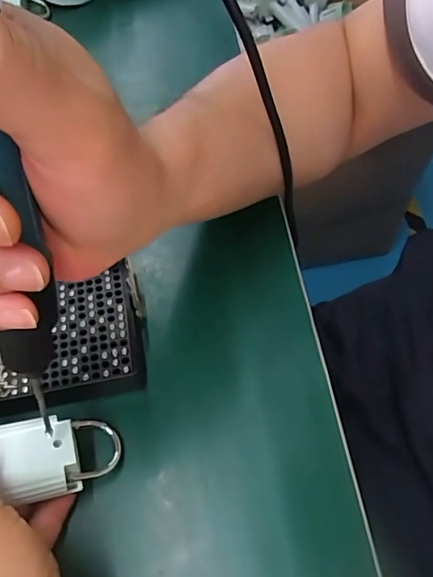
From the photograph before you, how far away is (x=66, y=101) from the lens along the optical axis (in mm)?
125

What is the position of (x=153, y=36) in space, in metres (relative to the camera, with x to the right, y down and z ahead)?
(-0.063, -0.243, 0.472)

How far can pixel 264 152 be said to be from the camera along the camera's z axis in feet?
0.91

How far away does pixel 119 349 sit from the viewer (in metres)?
0.28

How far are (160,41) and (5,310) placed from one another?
1.344ft

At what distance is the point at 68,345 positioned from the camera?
0.28 m

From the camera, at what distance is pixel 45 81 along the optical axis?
0.12 metres

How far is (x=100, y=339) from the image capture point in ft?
0.94

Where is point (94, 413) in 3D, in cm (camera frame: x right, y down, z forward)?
(-7.0, 7.3, 26.7)

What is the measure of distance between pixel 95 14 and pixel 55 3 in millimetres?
43

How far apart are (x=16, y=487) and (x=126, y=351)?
93 millimetres

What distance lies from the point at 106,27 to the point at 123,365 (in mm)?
366

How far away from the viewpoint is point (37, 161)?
13.3 cm

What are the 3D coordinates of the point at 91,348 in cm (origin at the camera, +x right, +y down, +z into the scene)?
(-7.6, 3.7, 28.3)

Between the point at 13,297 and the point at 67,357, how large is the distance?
143 millimetres

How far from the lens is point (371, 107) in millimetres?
338

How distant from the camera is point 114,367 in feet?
0.90
